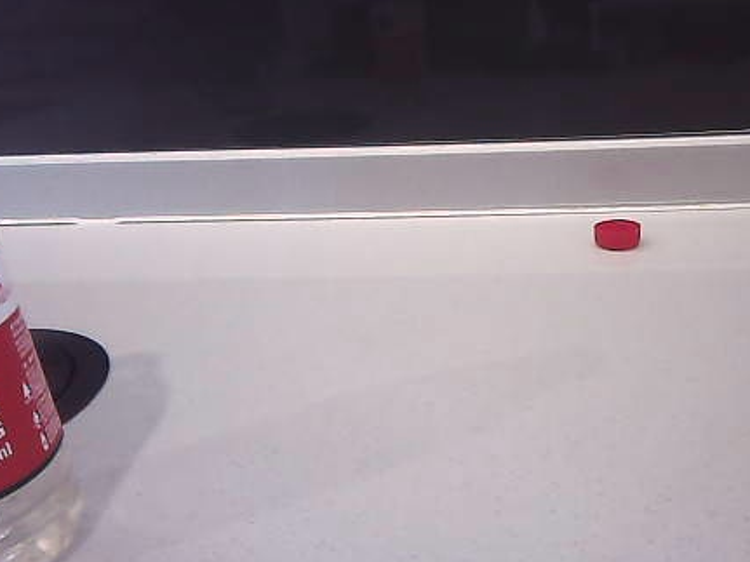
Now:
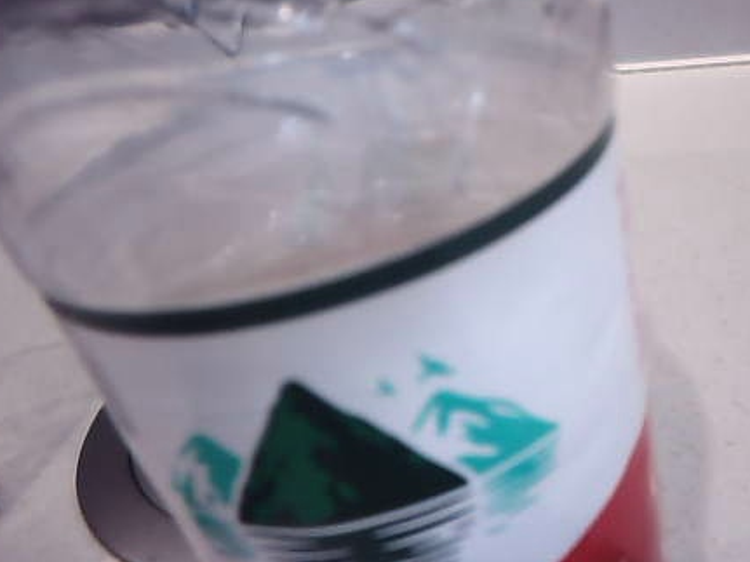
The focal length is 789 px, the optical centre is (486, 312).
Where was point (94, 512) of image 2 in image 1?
out of view
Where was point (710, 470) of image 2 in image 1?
[154, 427]
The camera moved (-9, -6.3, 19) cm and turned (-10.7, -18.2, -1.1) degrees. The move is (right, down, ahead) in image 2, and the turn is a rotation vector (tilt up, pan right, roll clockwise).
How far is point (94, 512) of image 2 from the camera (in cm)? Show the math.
In image 1: out of view, so can't triangulate
Depth by eye ≈ 23.7 cm
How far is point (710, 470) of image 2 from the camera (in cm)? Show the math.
In image 1: (154, 427)
Lens distortion: small
Without the rotation = (154, 427) rotated by (10.7, 18.2, 1.1) degrees = (424, 271)
Parallax in x = 424 - 710 = -286 px
Pixels from centre = 424 - 486 = -62 px
Depth = (focal length × move right - pixels from centre × move ahead) / parallax = (789 × (-9) - (-62) × 19) / (-286) = (-7101 - (-1178)) / (-286) = -5923 / (-286) = 20.7 cm
